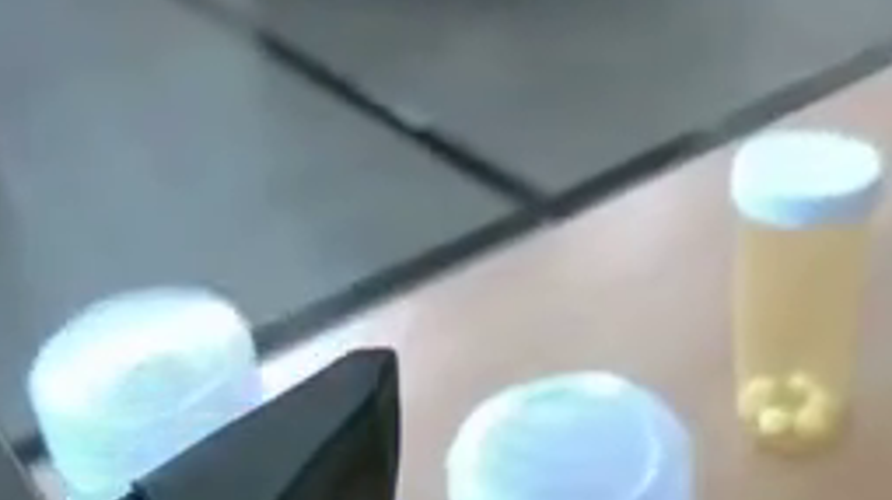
Where the white-capped pale yellow bottle at <806, 173> currently is, that's where the ribbed white cap at <564, 459> should go; what's the move in the camera's left/right, up/down and forward/back directions?
(a) left by 4.3 cm, up by 4.0 cm and forward by 5.7 cm
(b) right by 4.3 cm, up by 4.0 cm and forward by 5.7 cm
(c) right by 4.3 cm, down by 4.0 cm and forward by 5.7 cm
(d) left by 4.3 cm, down by 4.0 cm and forward by 5.7 cm

(b)

In terms of width, is the white-capped pale yellow bottle at <806, 173> smaller than 4 cm?
(a) No
(b) Yes

(b)

